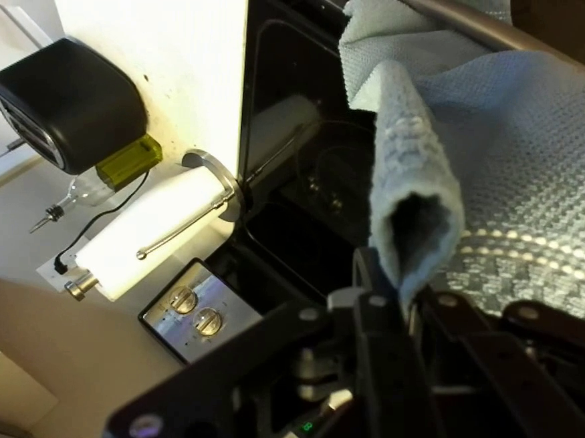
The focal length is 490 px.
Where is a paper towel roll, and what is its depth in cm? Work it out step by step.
Pixel: (182, 195)
Edges: (94, 276), (215, 176)
Size in the image = √((215 - 94)² + (276 - 176)²) = 157 px
Actual size ≈ 28.1 cm
Distance = focal length · actual size / size in the image = 490 · 28.1 / 157 = 87.7 cm
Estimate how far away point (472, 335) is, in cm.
10.6
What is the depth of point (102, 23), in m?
0.87
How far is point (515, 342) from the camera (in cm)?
10.2
